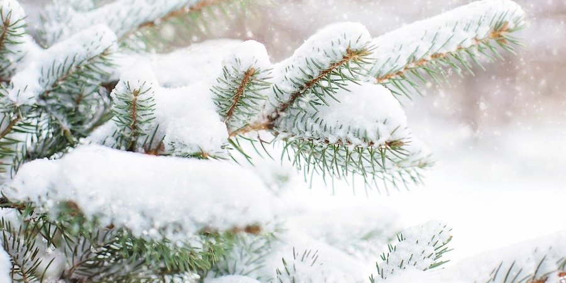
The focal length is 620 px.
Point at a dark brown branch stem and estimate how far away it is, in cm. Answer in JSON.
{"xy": [445, 55], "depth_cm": 48.0}
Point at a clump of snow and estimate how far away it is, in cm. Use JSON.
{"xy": [144, 190], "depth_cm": 35.6}
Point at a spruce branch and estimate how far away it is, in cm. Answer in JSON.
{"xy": [314, 87], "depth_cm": 42.8}
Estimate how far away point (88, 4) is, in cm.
59.0
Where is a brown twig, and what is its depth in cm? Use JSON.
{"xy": [297, 95], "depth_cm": 43.5}
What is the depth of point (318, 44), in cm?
42.0
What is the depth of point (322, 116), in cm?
43.0
